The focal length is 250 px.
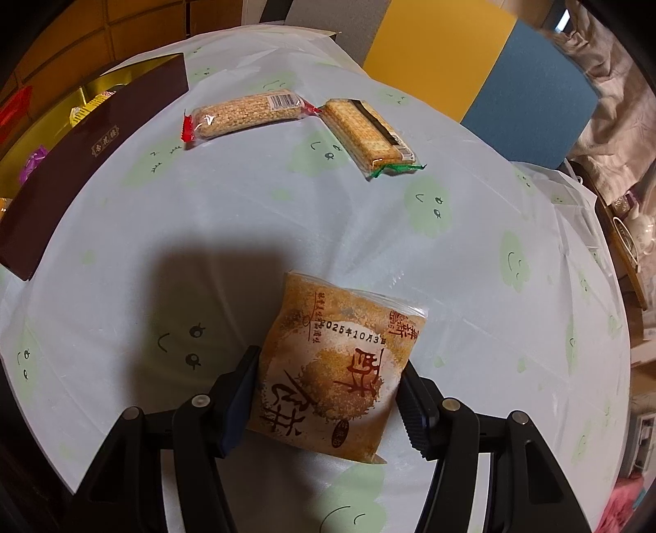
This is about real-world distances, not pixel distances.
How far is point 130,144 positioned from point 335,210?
197 mm

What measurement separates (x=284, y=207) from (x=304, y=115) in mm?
109

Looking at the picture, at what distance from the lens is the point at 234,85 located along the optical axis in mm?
203

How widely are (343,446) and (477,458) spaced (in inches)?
2.01

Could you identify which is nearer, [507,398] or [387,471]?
[387,471]

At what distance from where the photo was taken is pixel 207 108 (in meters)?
0.15

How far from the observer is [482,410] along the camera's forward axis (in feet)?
0.40

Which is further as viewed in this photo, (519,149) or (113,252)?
(519,149)

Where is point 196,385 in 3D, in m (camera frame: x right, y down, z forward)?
(-0.062, 0.048, 0.103)

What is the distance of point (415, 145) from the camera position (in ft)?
0.69

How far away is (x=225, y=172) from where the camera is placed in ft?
0.49

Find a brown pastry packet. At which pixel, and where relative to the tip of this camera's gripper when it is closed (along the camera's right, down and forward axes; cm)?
[332, 369], offset (0.2, -0.6, -3.9)

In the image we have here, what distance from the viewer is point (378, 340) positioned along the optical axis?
97mm

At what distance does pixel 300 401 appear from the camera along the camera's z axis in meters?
0.09

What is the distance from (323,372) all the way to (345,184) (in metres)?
0.13

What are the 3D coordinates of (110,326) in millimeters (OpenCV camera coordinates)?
(-120, 23, 101)

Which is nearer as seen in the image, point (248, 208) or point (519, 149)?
point (248, 208)

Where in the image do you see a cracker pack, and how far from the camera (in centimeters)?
(367, 135), 16.9 centimeters

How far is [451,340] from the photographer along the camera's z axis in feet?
0.45

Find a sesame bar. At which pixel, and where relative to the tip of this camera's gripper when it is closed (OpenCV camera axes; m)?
(246, 113), offset (-0.062, -0.171, 0.026)
